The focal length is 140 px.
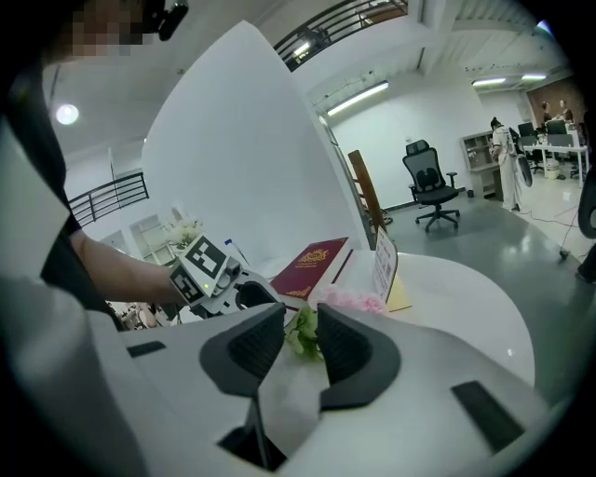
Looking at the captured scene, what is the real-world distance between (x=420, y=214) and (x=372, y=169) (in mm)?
1402

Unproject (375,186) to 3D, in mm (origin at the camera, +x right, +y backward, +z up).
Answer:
(1712, -2869, 1058)

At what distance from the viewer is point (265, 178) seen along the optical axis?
0.587 m

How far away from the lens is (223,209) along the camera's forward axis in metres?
0.836

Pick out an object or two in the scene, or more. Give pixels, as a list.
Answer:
- green leaves [304, 333]

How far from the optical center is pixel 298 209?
0.571 metres

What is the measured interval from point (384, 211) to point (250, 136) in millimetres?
3192

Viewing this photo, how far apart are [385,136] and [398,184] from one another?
3.531ft

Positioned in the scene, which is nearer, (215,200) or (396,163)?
(215,200)

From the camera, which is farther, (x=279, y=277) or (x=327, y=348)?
(x=279, y=277)

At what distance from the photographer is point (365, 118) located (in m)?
2.359

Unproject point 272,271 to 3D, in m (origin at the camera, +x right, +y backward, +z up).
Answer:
(-0.120, -0.586, -0.164)

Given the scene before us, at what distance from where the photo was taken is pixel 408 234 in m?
1.759

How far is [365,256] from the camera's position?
0.396m

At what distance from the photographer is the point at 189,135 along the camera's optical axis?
743 millimetres

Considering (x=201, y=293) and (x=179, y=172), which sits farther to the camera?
(x=179, y=172)

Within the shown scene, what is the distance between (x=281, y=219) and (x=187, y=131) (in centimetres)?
103.4

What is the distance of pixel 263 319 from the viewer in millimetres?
77
